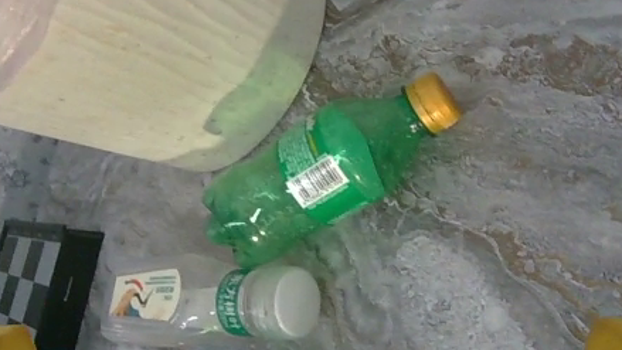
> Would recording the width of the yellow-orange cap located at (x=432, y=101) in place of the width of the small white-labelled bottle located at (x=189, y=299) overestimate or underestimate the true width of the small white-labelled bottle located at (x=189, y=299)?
Underestimate
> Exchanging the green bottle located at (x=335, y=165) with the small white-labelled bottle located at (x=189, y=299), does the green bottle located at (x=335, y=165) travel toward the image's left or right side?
Left
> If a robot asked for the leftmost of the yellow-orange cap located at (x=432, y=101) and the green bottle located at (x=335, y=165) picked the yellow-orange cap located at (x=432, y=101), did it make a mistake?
Yes
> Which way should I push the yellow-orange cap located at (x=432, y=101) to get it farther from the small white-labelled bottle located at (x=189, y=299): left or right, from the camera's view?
Right
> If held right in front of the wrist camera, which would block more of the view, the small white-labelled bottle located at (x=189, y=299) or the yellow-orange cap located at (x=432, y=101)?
The small white-labelled bottle
